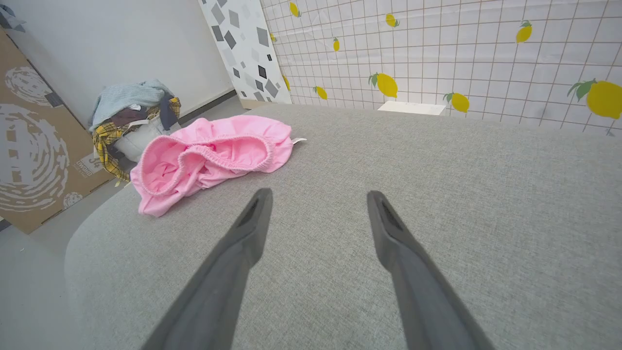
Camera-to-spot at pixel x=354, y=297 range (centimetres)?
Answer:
17.5 centimeters
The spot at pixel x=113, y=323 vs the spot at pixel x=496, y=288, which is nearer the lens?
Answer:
the spot at pixel x=496, y=288
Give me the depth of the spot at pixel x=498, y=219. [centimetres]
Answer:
19.3 centimeters
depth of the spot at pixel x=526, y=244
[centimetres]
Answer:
17.1 centimeters
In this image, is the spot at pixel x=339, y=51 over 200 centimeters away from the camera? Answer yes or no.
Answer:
no
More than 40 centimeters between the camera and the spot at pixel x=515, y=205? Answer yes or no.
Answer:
no
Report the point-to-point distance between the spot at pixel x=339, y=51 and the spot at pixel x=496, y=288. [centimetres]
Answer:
95.8 centimeters
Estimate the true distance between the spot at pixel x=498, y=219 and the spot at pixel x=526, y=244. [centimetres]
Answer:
2.6 centimeters
